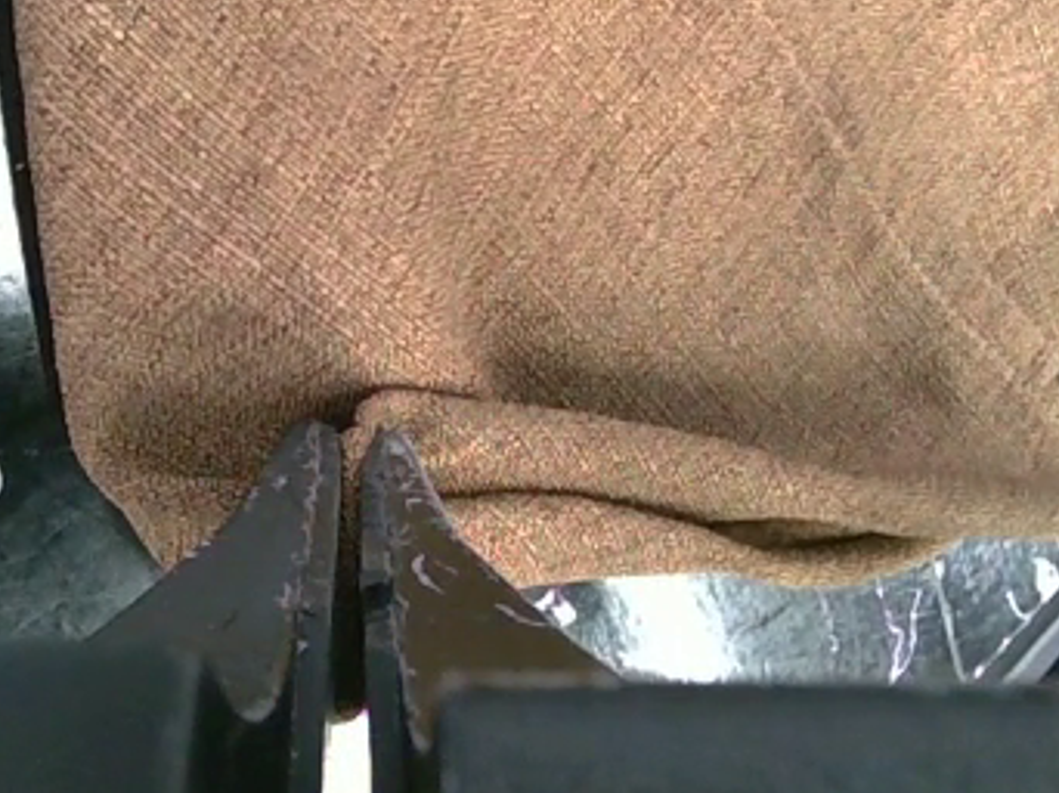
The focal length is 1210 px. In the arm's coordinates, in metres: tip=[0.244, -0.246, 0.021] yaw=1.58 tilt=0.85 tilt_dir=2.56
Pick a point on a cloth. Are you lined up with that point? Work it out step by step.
Cloth: pixel (636, 7)
Spot straight below the gripper: (360, 455)
Error right in the picture ≈ 0.049 m
Error up in the picture ≈ 0.056 m
Picture right, in the arm's axes = (cos(yaw), sin(yaw)) = (cos(1.58), sin(1.58)) = (-0.009, 1.000)
Picture up, in the arm's axes = (-sin(yaw), cos(yaw)) = (-1.000, -0.009)
Move = error right × picture right + error up × picture up = 0.049 × (-0.009, 1.000) + 0.056 × (-1.000, -0.009) = (-0.056, 0.048) m
Goal = tip + move = (0.244, -0.246) + (-0.056, 0.048) = (0.188, -0.198) m
Distance to move = √((-0.056)² + 0.048²) = 0.074 m
Lined up (within 0.02 m)? 0.074 ≥ 0.02, so no
